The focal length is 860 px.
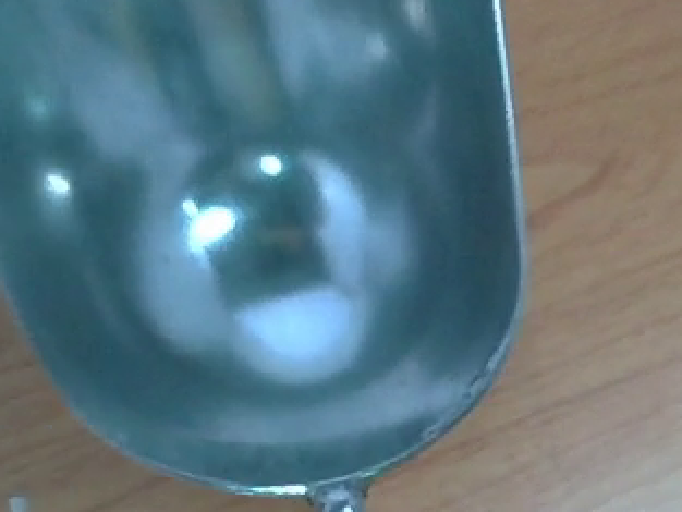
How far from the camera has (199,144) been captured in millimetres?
135

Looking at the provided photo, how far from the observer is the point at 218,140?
13.5 cm

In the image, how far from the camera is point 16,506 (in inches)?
5.40

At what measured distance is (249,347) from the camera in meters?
0.135

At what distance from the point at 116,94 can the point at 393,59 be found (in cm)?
4.1

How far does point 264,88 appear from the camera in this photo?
0.443ft

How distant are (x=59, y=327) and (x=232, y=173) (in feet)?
0.115

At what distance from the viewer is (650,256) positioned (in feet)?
0.448

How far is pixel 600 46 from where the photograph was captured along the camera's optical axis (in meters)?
0.136

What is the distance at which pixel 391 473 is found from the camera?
137mm

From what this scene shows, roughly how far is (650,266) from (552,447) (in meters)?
0.034

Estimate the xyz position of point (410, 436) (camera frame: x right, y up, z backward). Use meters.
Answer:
(0.011, -0.029, -0.133)

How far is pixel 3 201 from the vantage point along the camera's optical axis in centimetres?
13.5

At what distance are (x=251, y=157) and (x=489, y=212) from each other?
1.48 inches

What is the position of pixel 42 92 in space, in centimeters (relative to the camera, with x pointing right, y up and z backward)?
(-4.3, 2.3, -13.3)

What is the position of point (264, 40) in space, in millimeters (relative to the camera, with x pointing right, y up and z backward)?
(-11, 32, -135)

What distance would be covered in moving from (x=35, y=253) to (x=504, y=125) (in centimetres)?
7.4
